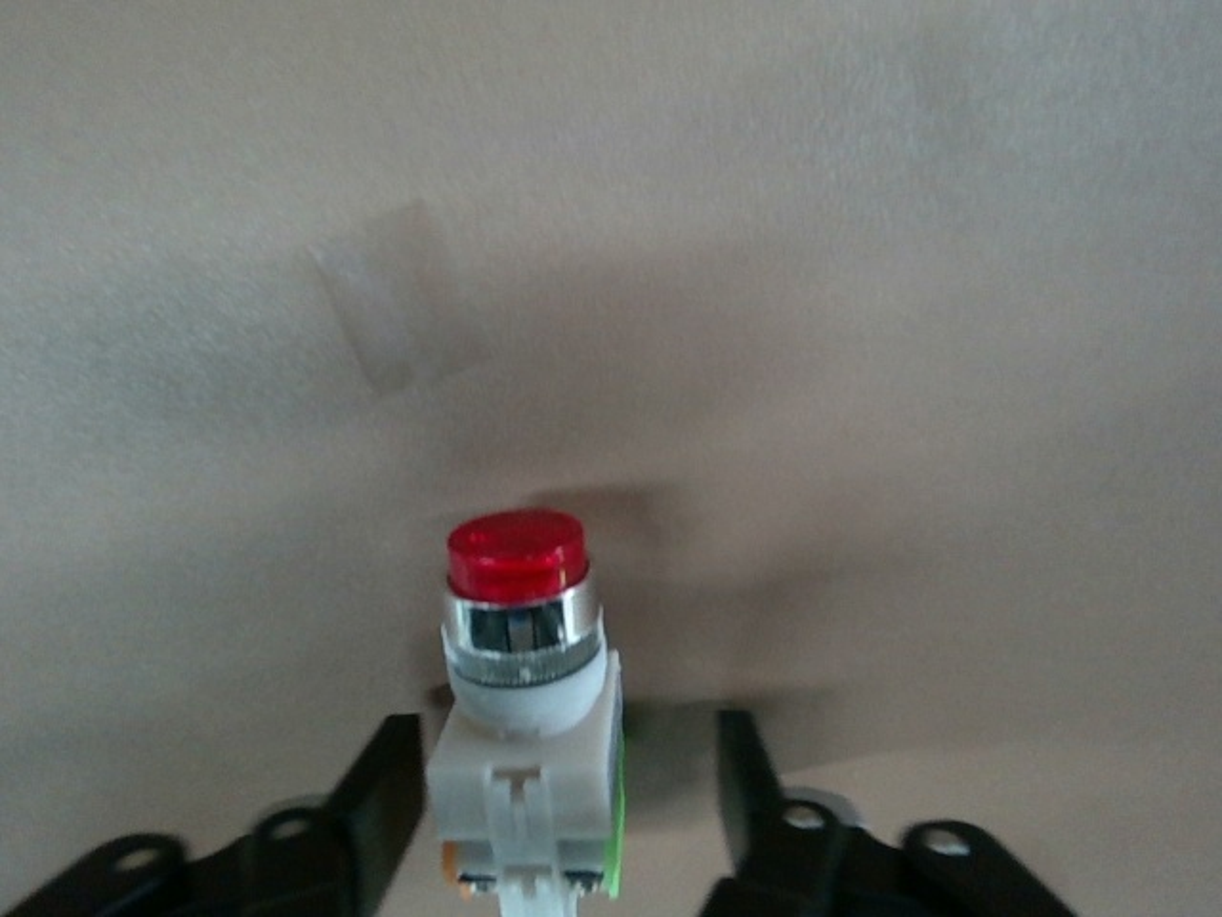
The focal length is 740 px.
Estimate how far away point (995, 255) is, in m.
0.123
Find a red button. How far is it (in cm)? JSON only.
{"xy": [520, 554], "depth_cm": 11.9}
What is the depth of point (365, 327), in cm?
13.1
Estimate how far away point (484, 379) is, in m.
0.133
